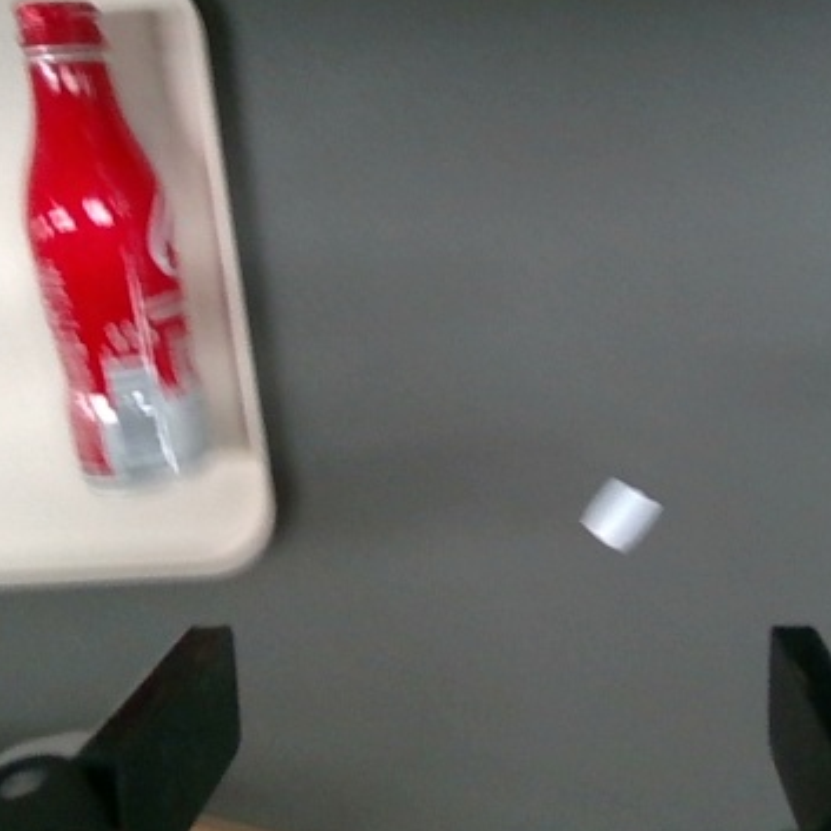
### Comparing the bottle with the scrap, which is smaller in real life?
The scrap.

### To place the scrap at the horizontal centre of the image, should we move it left or right?
Left.

### Within the camera frame, is the scrap situated up or down from the bottle?
Down.

### Is the scrap found to the left or right of the bottle in this wrist-cam image?
Right.

